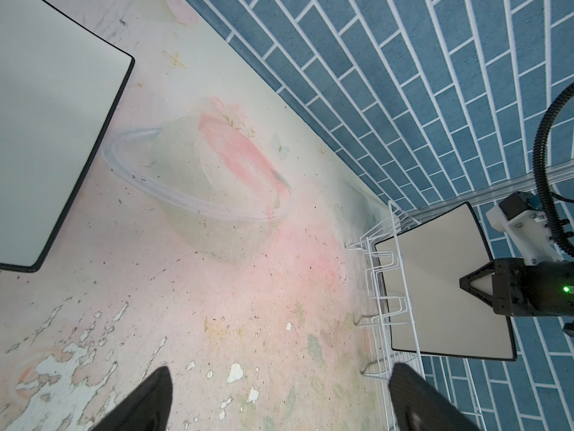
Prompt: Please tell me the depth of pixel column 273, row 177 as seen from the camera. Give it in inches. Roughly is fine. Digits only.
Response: 16

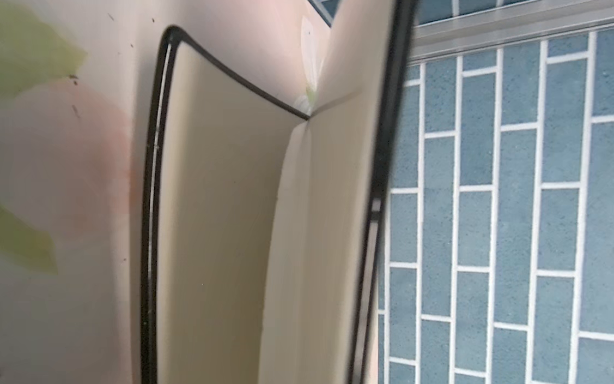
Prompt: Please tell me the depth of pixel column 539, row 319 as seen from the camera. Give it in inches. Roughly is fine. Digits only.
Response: 17

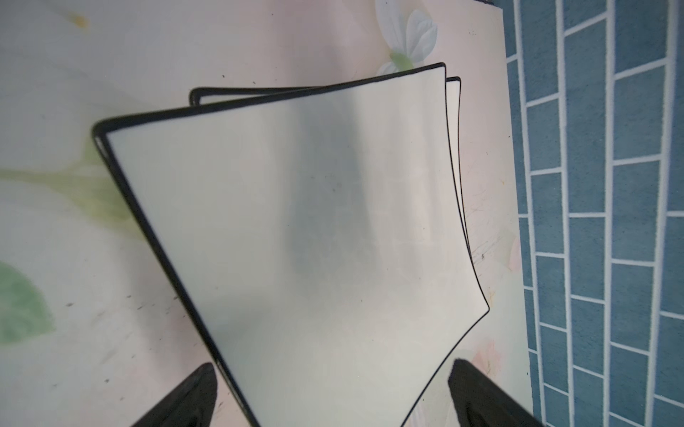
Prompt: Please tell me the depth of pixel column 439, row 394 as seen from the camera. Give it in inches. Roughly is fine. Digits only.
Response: 10

